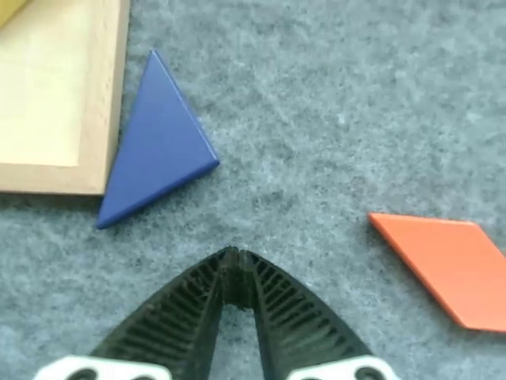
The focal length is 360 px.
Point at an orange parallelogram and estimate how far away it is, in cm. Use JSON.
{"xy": [451, 265], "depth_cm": 12.1}
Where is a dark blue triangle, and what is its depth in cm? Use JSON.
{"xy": [155, 142], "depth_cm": 12.3}
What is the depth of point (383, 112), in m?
0.135
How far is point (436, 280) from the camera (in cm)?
12.1
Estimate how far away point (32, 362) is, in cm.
12.3
